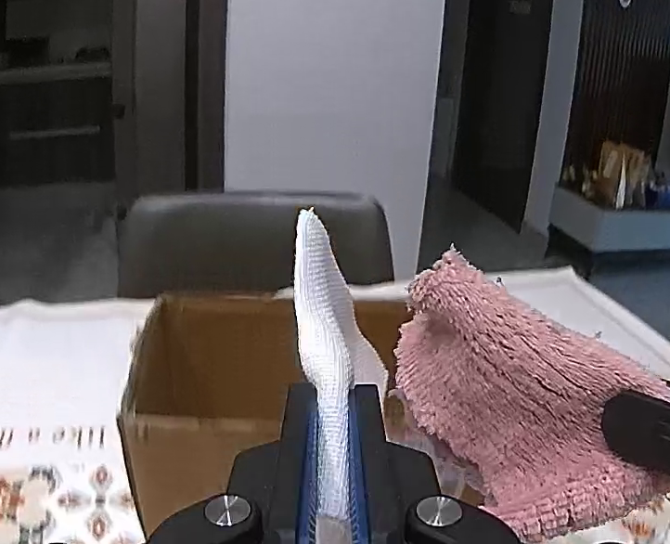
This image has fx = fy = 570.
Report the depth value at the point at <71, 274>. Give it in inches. 86.0 inches
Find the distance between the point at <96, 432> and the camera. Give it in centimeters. 46.5 centimeters
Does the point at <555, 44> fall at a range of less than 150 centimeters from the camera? no
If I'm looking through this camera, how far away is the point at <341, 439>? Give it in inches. 4.3 inches
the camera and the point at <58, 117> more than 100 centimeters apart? yes
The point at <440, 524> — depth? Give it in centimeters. 7.7 centimeters
